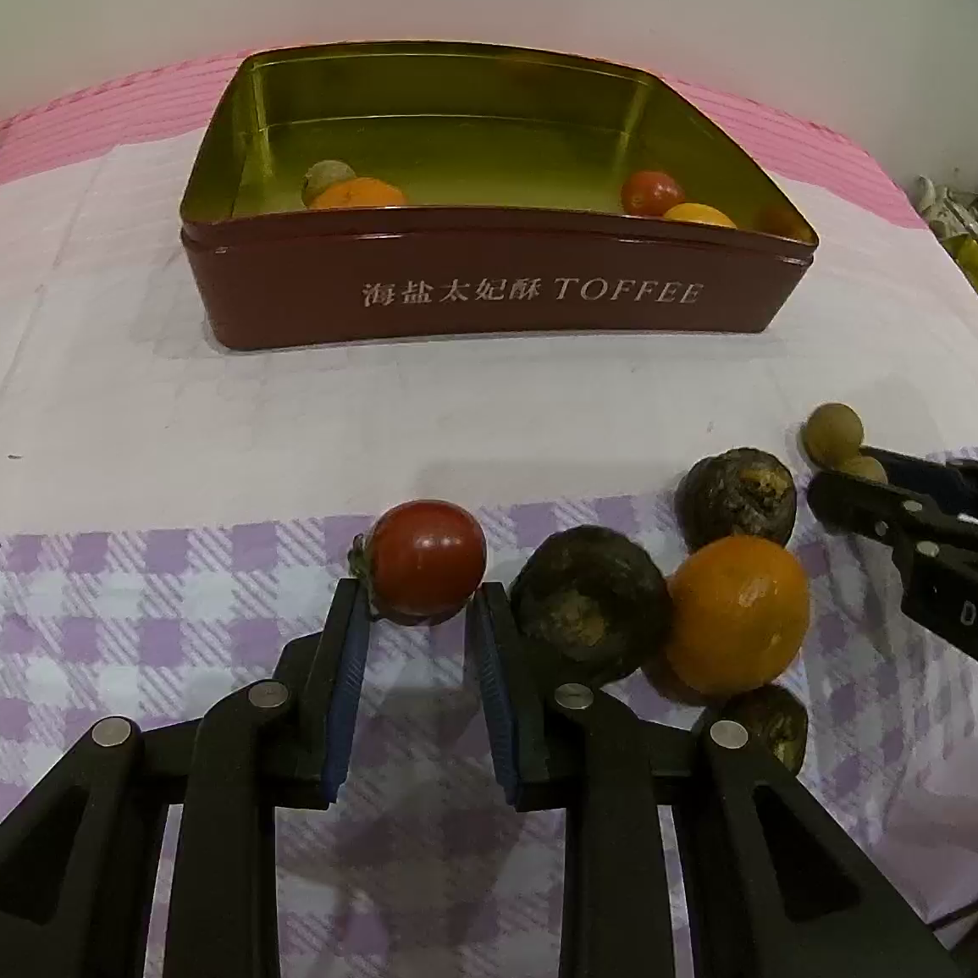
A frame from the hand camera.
Does the small red tomato fit in 6 cm of space side to side?
(A) No
(B) Yes
(B)

How far back from the lens is the round orange?
(A) 10 cm
(B) 18 cm
(A)

